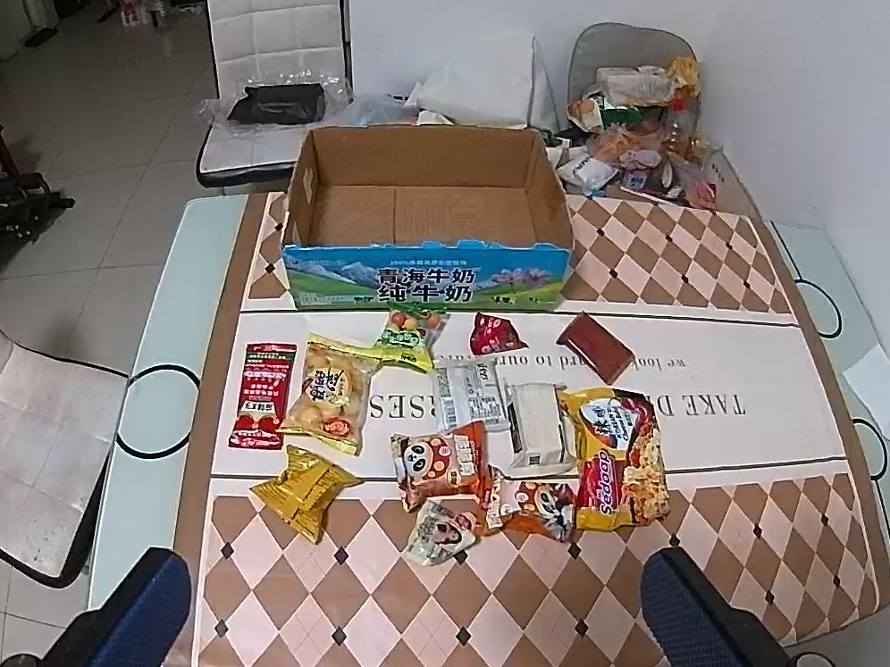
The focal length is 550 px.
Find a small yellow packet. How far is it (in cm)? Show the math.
Location: (306, 490)
Edges: (281, 519), (325, 459)
Apparent size = sqrt((325 - 281)**2 + (519 - 459)**2) = 74 px
True size ~ 7.1 cm
Depth = focal length * true size / apparent size = 550 * 7.1 / 74 = 52.8 cm
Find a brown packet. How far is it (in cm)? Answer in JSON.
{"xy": [599, 345], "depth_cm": 60.5}
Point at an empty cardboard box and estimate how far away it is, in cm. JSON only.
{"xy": [424, 206], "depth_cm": 69.3}
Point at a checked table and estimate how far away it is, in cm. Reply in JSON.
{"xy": [724, 571], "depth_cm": 47.4}
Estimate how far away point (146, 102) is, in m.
2.142
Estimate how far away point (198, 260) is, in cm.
67.2
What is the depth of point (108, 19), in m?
2.846
